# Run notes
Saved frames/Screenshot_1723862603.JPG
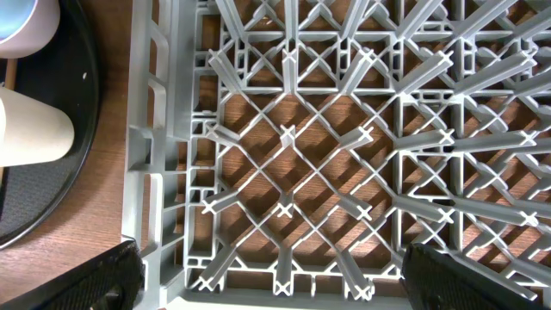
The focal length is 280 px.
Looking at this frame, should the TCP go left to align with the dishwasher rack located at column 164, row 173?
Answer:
Yes
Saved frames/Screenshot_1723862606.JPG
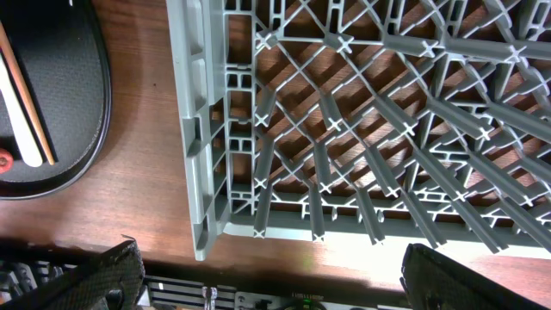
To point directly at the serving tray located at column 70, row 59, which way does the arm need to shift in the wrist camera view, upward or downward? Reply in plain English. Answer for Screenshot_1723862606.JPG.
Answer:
Up.
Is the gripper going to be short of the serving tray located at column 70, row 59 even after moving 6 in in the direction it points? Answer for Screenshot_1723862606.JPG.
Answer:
Yes
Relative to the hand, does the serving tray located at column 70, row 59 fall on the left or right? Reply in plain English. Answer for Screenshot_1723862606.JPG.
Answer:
The serving tray located at column 70, row 59? left.
